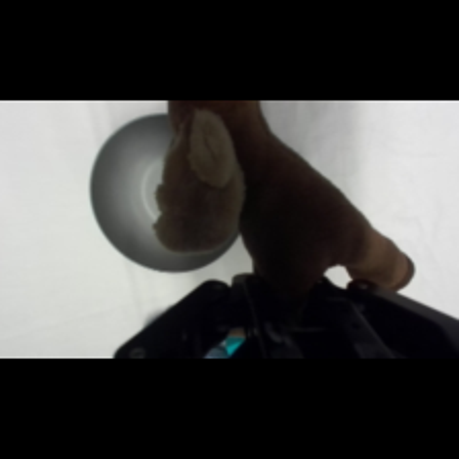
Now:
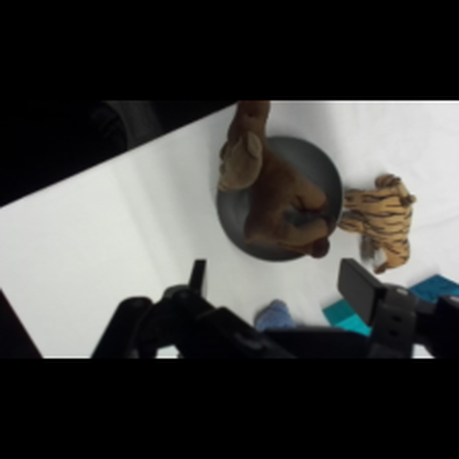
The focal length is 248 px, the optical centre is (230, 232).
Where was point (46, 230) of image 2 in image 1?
out of view
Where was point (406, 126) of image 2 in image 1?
[353, 132]
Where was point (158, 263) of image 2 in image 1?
[35, 237]
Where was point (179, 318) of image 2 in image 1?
on the gripper
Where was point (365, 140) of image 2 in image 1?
[306, 138]
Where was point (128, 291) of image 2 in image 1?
out of view
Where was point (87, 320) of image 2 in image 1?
out of view
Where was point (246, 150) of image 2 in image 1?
moved
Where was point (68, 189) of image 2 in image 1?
out of view
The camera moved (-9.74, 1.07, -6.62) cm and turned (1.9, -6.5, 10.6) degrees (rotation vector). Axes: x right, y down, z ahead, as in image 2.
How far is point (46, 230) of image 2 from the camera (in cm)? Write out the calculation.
Same point in image 1: out of view, so can't triangulate
Depth ≈ 43.1 cm
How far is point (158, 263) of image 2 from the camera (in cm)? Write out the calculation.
Same point in image 1: (35, 237)
Lens distortion: small
Without the rotation = (35, 237) rotated by (-1.9, 6.5, -10.6) degrees = (81, 275)
Parallax in x = 81 - 158 = -77 px
Pixels from centre = 81 - 230 = -149 px
Depth = (focal length × move right - pixels from centre × move ahead) / parallax = (248 × (-9.74) - (-149) × (-6.62)) / (-77) = (-2415.52 - 986.38) / (-77) = -3401.9 / (-77) = 44.2 cm
